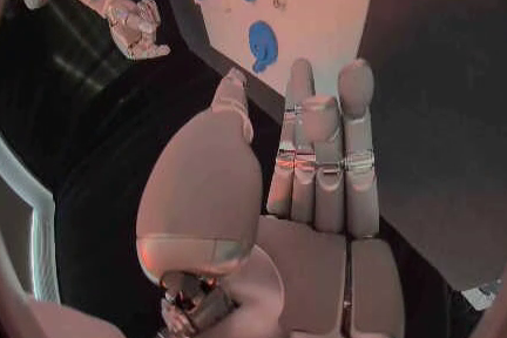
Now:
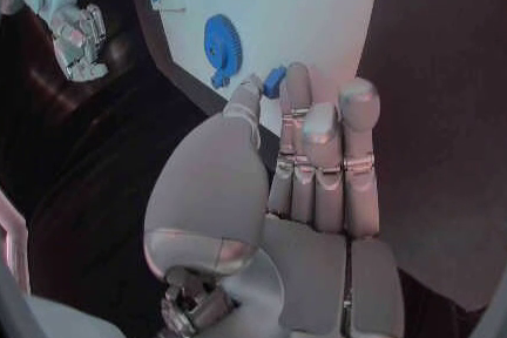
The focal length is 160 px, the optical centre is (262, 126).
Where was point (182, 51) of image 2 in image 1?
[223, 40]
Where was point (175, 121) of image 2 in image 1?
[203, 97]
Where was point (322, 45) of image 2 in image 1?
[333, 54]
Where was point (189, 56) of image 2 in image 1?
[230, 46]
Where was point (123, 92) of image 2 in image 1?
[151, 70]
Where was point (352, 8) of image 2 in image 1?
[352, 36]
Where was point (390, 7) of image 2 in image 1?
[375, 37]
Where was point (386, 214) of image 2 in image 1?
[379, 177]
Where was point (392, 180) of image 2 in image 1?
[381, 149]
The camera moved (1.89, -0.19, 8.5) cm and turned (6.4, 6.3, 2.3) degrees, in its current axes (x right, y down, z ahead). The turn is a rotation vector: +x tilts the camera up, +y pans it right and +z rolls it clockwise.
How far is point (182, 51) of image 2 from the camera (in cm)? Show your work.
Same point in image 1: (223, 40)
Lens distortion: too large to triangulate
Estimated depth ≈ 28.6 cm
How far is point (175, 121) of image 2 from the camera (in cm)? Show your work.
Same point in image 1: (203, 97)
Lens distortion: too large to triangulate
Estimated depth ≈ 79.6 cm
